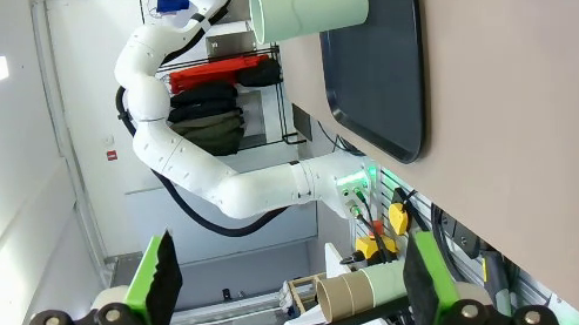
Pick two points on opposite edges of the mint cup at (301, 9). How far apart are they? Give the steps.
Real size ~ 17.1 cm
Edges: (251, 15), (368, 2)
Size in the image = sqrt((368 - 251)**2 + (15 - 2)**2) = 118 px
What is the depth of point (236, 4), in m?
4.198
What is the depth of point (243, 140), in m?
4.585
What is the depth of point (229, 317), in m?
3.666
